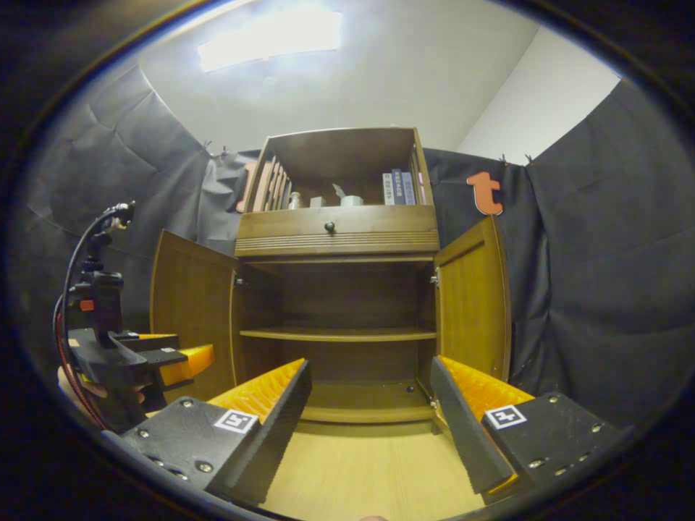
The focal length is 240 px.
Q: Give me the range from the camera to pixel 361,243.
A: 22.7 in
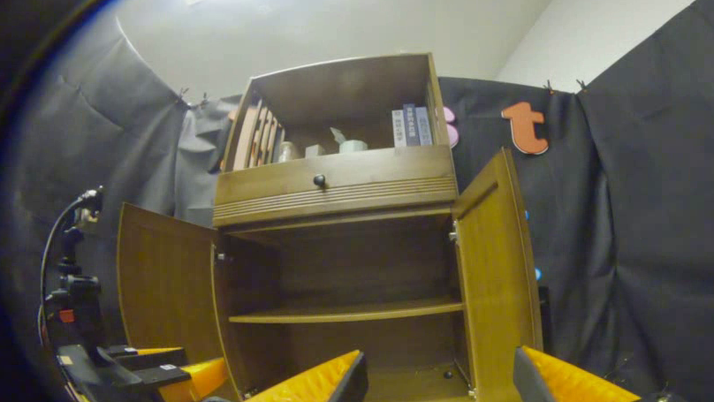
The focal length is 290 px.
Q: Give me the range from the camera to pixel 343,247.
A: 36.4 in
